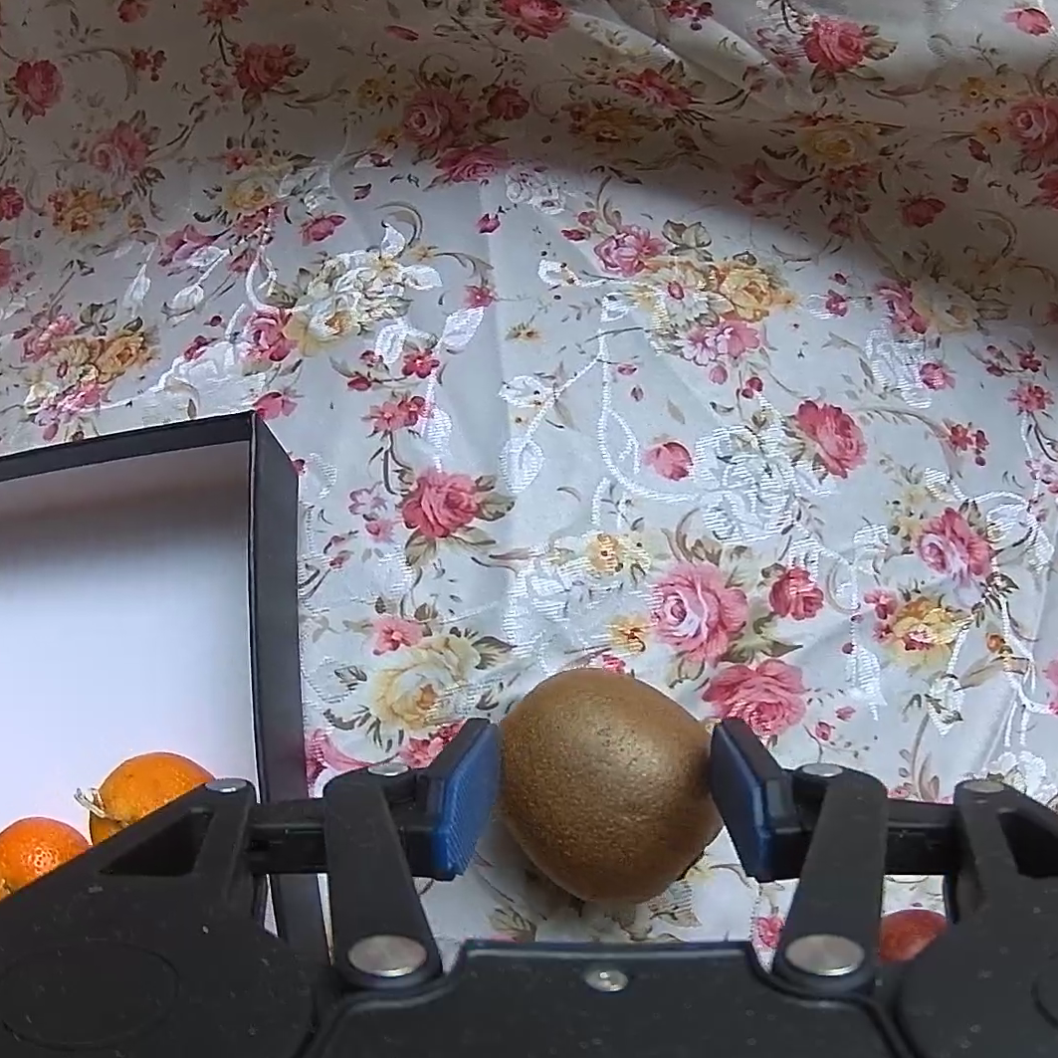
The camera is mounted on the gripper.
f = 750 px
(1) Which side should I shove the box located at 96,603 from, right or left, so it slides out of the frame across the closer side edge?
Solution: right
(2) Suppose the planner mirrors the frame horizontally. Which side, right or left, holds the box located at 96,603?
Solution: right
